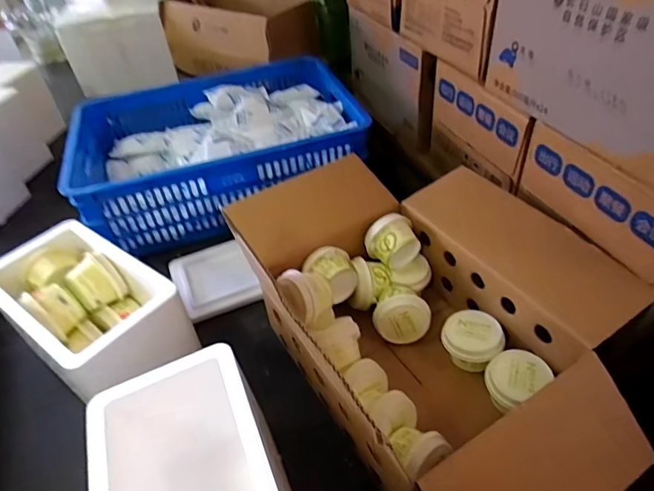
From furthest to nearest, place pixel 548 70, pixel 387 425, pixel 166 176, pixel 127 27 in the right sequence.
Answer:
pixel 127 27
pixel 166 176
pixel 548 70
pixel 387 425

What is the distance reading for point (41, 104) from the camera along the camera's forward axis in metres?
1.232

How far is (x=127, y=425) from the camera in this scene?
509 mm

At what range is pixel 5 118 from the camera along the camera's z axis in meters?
1.072

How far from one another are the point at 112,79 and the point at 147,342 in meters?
1.206

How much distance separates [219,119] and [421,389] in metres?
0.766

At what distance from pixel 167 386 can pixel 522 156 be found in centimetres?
62.3

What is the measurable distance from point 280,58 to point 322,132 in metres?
0.415

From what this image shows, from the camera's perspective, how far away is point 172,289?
63.6 centimetres

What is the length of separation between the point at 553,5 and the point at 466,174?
279 mm

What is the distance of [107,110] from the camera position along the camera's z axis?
1.141m

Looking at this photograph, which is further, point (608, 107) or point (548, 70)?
point (548, 70)

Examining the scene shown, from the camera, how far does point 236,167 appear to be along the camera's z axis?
90.4cm

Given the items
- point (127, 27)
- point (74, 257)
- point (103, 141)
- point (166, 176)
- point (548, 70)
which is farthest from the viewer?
point (127, 27)

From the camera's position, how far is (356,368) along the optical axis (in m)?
0.637

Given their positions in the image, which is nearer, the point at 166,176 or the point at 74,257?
the point at 74,257

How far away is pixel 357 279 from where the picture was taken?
0.742m

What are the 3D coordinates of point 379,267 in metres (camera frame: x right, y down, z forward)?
(0.086, 0.036, 0.764)

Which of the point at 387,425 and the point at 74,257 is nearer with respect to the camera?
the point at 387,425

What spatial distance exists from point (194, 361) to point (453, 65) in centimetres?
67.1

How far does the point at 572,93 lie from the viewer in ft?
2.047

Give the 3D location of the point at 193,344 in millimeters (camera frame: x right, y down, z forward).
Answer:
(-189, 141, 662)

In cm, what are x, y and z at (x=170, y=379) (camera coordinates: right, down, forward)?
(-17.7, 15.1, 52.5)
